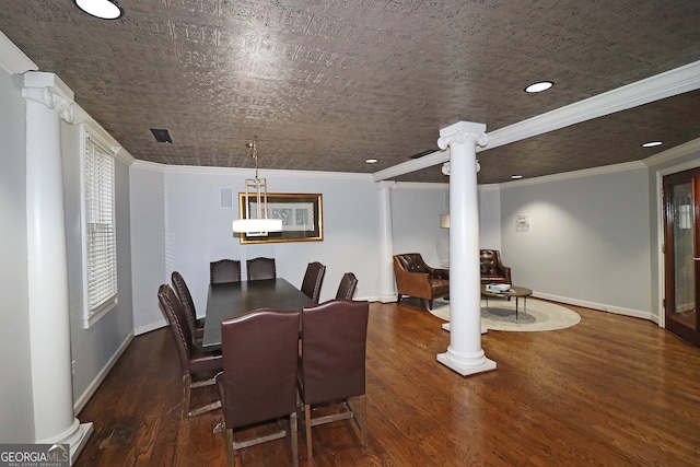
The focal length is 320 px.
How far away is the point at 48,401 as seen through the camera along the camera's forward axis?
194 centimetres

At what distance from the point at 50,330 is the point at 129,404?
3.61ft

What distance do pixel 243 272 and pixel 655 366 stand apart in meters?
5.17

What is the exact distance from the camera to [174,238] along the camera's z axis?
4.80m

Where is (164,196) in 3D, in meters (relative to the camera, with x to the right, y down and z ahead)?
(-2.75, -0.55, 4.74)

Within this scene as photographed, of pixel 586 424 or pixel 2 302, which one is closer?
pixel 2 302

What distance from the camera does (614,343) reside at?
381 cm

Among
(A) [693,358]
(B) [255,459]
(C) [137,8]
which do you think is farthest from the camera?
(A) [693,358]

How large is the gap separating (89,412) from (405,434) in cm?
248

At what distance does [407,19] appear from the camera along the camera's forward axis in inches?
59.5

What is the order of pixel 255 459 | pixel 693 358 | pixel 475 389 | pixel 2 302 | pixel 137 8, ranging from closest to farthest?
1. pixel 137 8
2. pixel 2 302
3. pixel 255 459
4. pixel 475 389
5. pixel 693 358

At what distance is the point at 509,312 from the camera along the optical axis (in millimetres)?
5207

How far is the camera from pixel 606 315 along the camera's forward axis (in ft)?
16.4

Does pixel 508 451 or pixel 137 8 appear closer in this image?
pixel 137 8

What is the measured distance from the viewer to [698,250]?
364cm

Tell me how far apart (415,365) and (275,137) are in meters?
2.82

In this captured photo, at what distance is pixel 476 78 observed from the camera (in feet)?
6.95

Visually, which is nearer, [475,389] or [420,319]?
[475,389]

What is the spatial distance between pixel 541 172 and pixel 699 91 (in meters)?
3.50

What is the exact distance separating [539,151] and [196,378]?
450 centimetres

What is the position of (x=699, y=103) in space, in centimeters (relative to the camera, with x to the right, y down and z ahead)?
(254, -95, 232)

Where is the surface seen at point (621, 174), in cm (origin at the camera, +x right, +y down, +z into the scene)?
(419, -91, 493)

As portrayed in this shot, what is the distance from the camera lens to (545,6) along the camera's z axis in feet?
4.73
